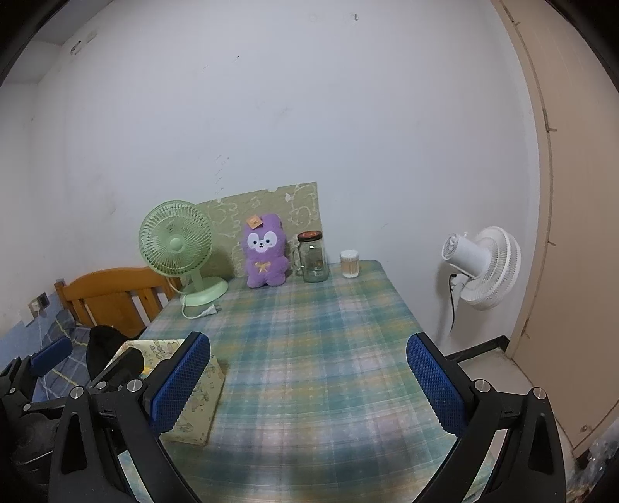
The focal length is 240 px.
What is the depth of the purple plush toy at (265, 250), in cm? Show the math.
True size ≈ 12.1 cm
Endpoints: (245, 253), (284, 248)
Size in pixels = √((284 - 245)² + (253 - 248)²) = 39 px
Distance from the camera = focal length × true size / size in pixels = 240 × 12.1 / 39 = 74.5 cm
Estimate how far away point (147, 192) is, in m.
0.687
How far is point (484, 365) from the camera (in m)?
0.996
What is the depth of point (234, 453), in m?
0.246
